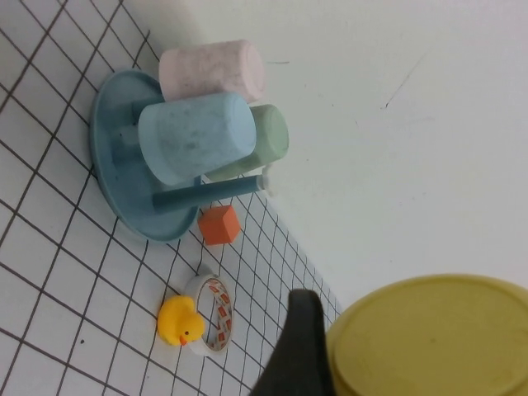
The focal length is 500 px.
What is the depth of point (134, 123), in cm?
49.8
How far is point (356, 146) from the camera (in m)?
0.691
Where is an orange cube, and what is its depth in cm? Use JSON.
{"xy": [219, 224], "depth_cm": 57.0}
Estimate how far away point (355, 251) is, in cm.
86.1
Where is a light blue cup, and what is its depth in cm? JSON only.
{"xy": [191, 136], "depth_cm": 40.0}
